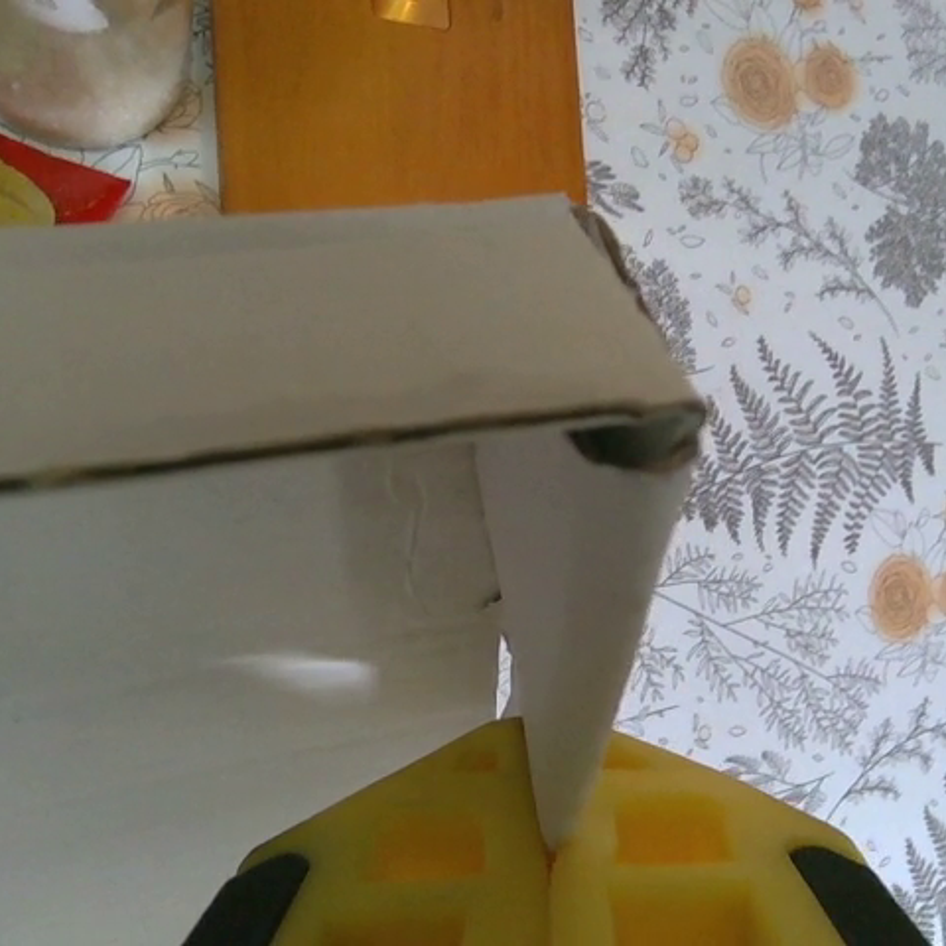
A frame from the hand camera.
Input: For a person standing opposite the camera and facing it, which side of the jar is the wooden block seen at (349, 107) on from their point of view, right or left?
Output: left
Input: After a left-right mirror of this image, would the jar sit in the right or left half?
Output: right
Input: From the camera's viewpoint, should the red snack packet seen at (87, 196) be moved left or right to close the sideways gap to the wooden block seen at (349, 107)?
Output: right
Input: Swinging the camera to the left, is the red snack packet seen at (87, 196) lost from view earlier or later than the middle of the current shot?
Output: later
